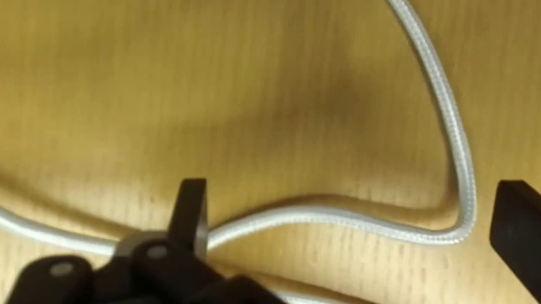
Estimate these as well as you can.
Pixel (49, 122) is 0 mm above the work surface.
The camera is 207 mm above the work surface.
